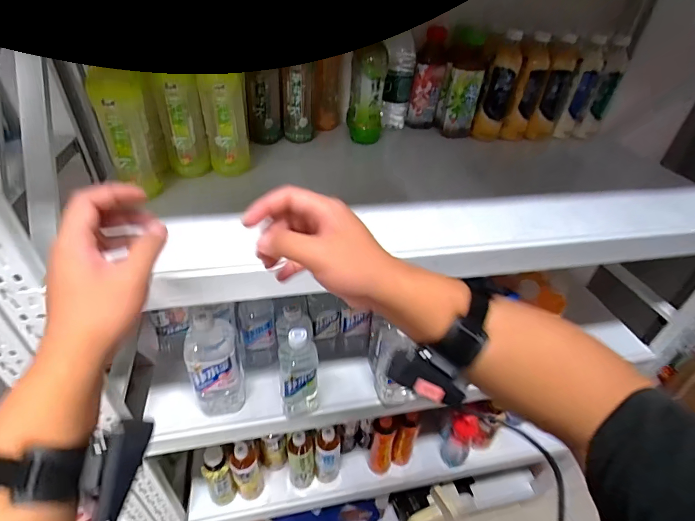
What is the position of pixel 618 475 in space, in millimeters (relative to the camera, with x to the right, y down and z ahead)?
(190, 151, 265)

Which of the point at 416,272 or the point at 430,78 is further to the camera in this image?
the point at 430,78

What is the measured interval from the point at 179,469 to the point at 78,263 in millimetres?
1319

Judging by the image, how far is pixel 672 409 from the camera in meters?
0.282

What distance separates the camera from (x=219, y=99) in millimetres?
563

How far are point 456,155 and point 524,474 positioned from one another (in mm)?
1330

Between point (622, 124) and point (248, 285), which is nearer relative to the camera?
point (248, 285)

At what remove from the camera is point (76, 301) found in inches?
11.13

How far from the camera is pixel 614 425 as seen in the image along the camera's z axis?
0.278m

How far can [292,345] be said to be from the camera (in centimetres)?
60.4

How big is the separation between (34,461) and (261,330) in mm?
471

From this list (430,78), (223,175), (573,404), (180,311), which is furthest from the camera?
(430,78)

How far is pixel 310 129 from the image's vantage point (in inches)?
30.24

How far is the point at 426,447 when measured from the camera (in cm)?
106.9

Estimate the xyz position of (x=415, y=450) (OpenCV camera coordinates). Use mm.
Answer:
(189, 532, 1055)

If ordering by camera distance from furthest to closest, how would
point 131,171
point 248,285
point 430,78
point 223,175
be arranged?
point 430,78 > point 223,175 > point 131,171 > point 248,285

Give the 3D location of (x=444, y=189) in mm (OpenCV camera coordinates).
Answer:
(234, -171, 907)

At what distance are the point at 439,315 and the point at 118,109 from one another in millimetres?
480

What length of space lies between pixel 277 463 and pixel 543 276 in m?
0.820

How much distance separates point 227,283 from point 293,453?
60.9 cm

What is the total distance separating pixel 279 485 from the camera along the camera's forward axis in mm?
1013

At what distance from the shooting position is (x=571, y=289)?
107.4cm

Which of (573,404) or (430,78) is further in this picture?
(430,78)
